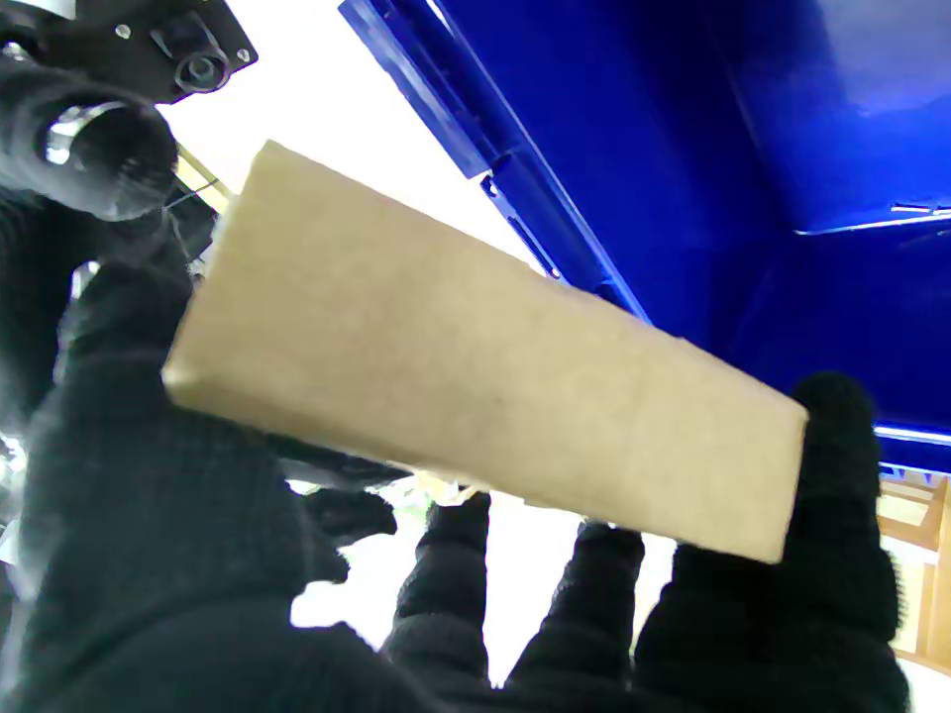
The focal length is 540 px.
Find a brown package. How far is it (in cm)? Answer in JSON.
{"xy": [379, 343], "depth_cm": 7.4}
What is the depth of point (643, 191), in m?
0.243
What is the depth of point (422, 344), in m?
0.077
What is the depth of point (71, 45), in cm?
16.5
